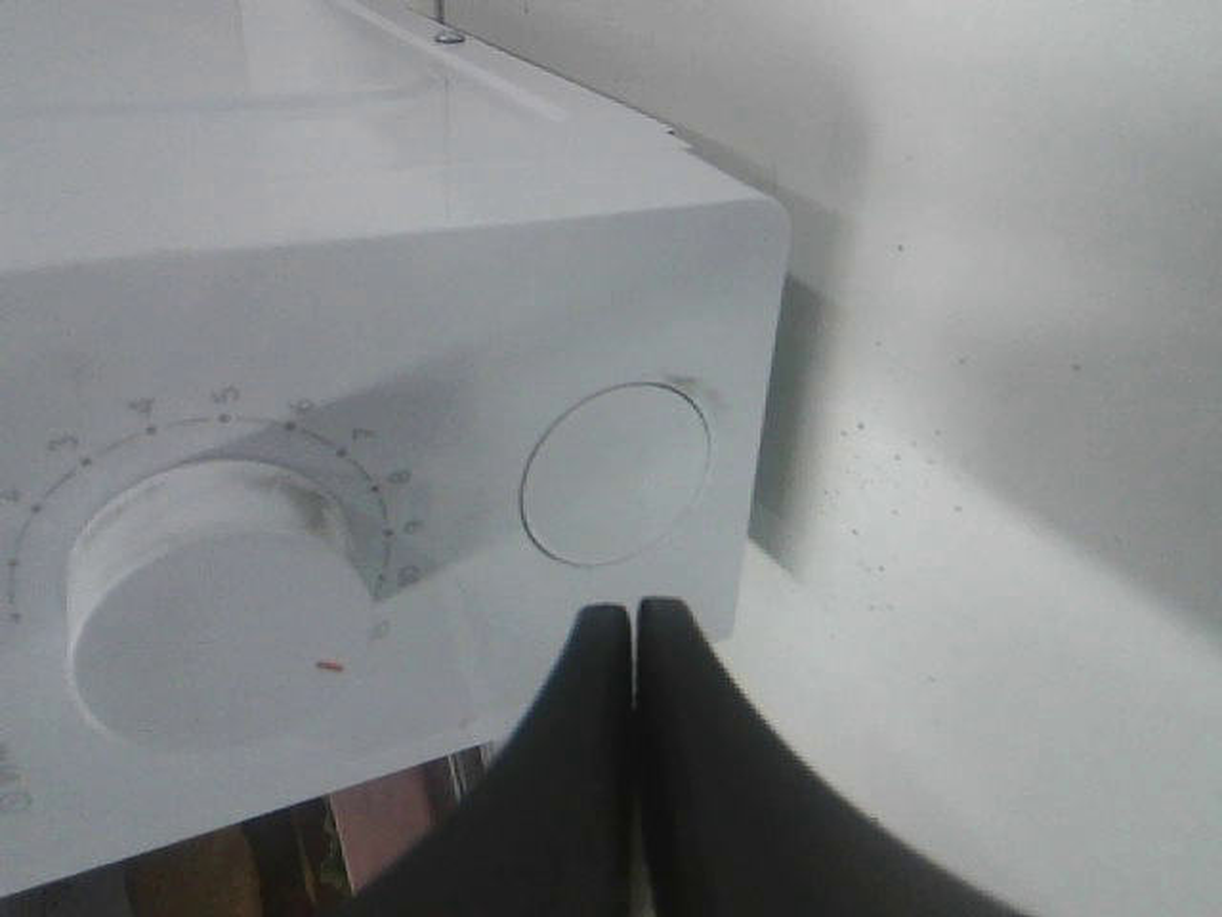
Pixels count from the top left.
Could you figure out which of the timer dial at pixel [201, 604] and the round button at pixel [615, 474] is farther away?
the round button
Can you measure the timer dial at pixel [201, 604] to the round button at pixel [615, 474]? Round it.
7 cm
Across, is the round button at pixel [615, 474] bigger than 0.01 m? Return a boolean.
true
